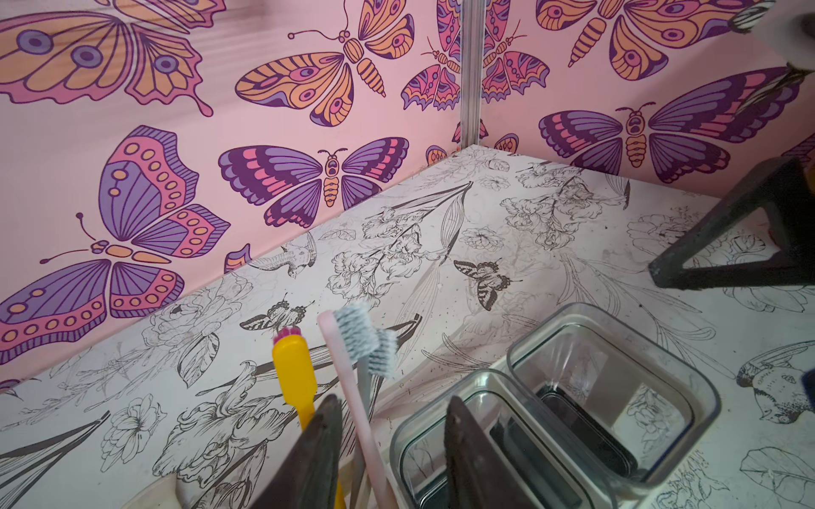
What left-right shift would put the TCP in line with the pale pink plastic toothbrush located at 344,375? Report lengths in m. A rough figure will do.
0.02 meters to the left.
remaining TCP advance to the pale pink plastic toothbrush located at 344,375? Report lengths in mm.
~10 millimeters.
